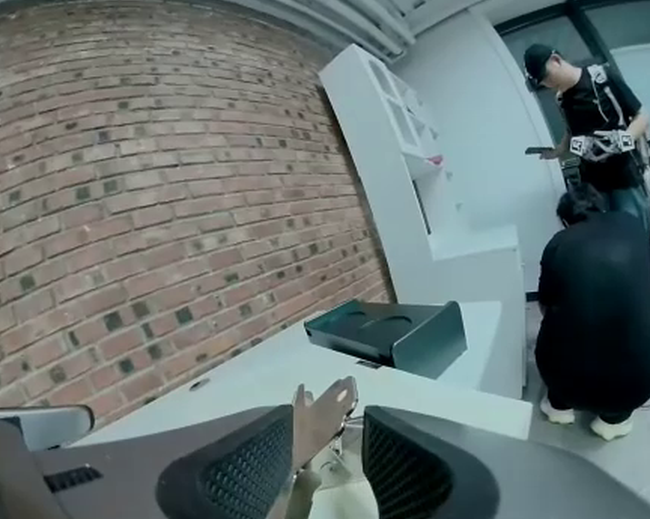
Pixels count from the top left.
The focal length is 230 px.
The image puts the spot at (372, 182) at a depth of 1.107 m.
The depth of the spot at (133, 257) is 0.504 m.
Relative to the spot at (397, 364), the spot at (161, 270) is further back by 0.329 m.
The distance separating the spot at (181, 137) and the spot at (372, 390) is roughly 0.871 m.
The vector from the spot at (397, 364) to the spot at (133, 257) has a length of 0.664 m.
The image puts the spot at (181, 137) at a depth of 0.650 m.
